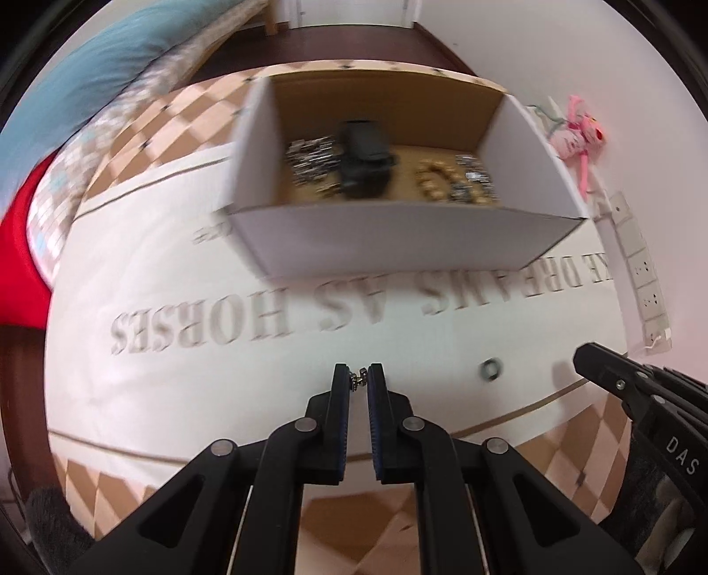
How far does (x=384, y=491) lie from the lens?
0.409 feet

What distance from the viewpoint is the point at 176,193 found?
17.6 centimetres

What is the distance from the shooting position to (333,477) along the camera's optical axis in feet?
0.200

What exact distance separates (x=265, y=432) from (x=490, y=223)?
0.157 m

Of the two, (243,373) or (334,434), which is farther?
(243,373)

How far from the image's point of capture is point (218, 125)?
7.98 inches

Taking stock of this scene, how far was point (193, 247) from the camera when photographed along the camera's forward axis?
0.163m

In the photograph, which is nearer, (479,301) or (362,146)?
(362,146)

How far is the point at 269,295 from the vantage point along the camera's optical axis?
0.155 m

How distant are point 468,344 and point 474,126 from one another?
171 mm

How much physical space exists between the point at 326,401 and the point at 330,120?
186mm

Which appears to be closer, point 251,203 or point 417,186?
point 251,203

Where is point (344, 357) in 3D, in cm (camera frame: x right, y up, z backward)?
(-0.6, -3.1, -14.7)

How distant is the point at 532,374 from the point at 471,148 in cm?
18.8

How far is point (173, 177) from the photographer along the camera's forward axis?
182 mm

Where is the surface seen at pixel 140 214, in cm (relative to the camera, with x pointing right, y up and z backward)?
(-18.4, 7.4, -17.0)

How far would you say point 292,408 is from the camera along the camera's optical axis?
13.7cm
